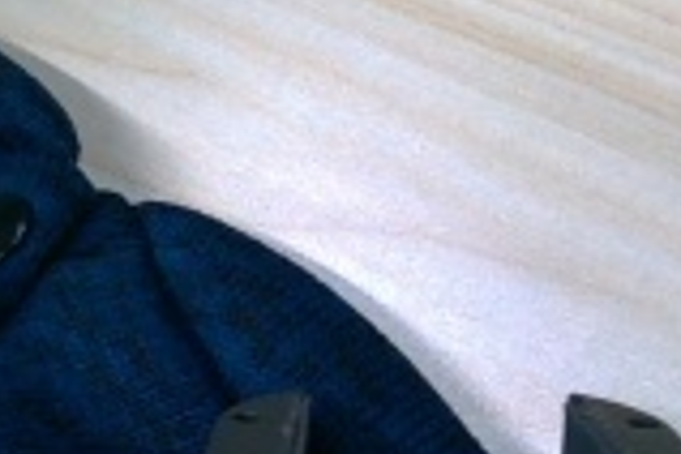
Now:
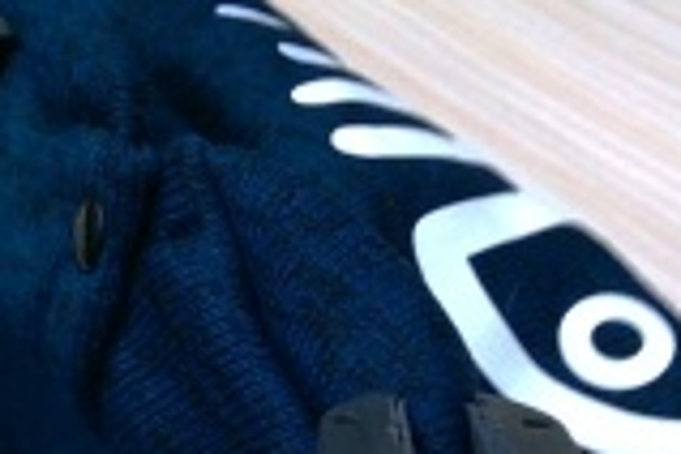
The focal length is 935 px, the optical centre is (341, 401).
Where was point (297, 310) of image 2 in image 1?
moved
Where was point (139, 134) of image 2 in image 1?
moved
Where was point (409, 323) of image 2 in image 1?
moved
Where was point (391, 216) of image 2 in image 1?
moved
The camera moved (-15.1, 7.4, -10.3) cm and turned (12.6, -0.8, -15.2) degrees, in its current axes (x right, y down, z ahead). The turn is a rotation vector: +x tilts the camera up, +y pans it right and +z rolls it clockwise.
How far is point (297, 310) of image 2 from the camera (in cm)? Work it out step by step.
Same point in image 1: it moved, so can't triangulate
Depth ≈ 12.5 cm
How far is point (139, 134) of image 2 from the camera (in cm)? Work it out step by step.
Same point in image 1: it moved, so can't triangulate
Depth ≈ 14.7 cm
